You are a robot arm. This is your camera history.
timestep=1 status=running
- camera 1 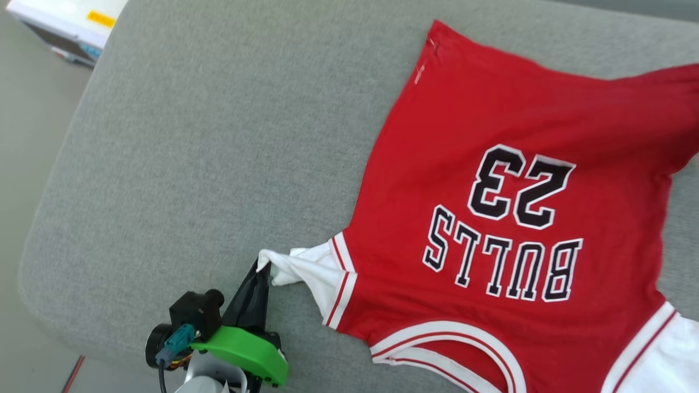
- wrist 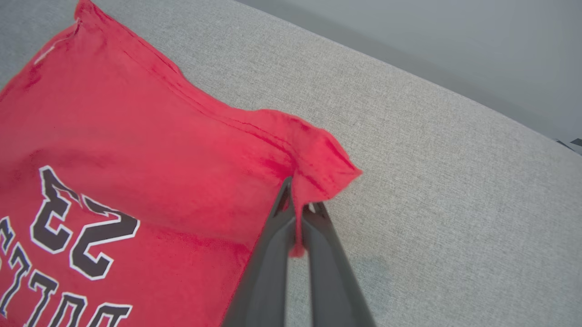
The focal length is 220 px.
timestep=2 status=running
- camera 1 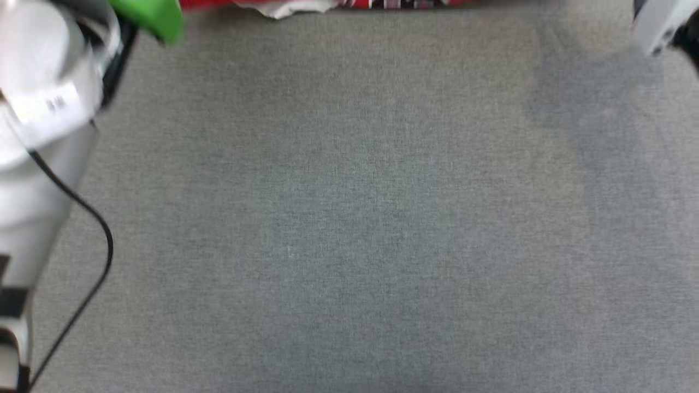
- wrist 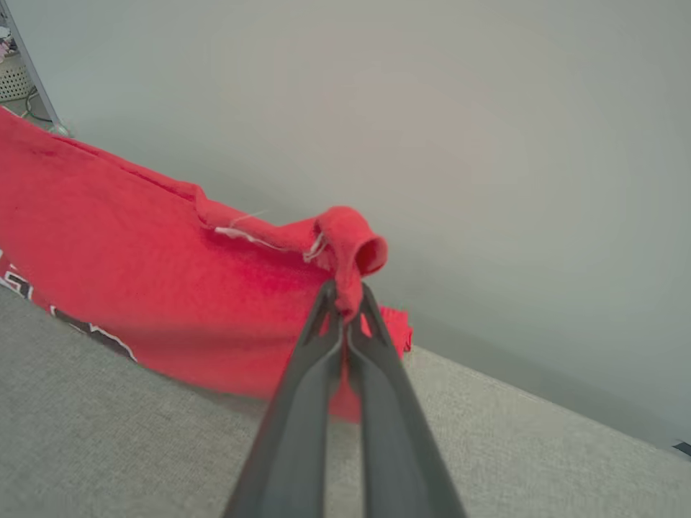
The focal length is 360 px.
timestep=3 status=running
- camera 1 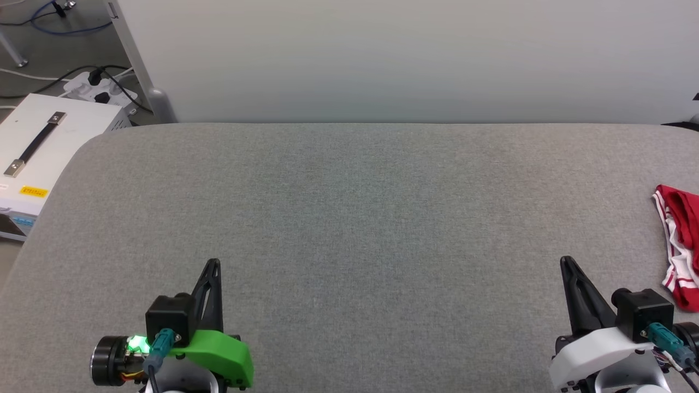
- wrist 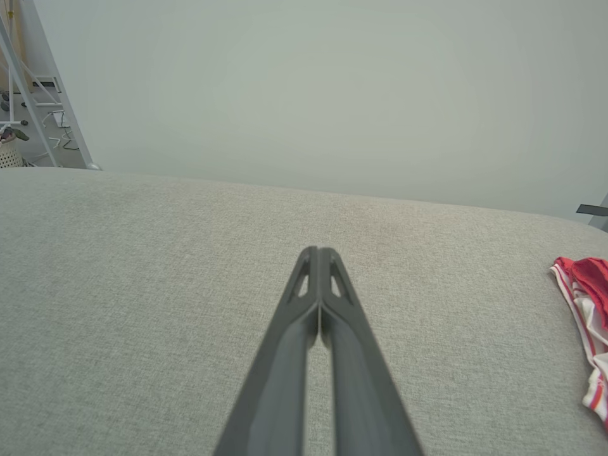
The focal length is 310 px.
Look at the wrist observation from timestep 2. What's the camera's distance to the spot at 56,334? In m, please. 0.234 metres.
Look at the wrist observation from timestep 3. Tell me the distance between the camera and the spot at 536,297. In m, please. 0.294 metres.
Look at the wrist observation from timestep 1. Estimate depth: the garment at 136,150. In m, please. 0.188 metres.
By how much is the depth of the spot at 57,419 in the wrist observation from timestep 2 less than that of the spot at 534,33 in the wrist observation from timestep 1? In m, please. 0.072 metres.
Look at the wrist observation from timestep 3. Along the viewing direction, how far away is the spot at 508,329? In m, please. 0.261 metres.
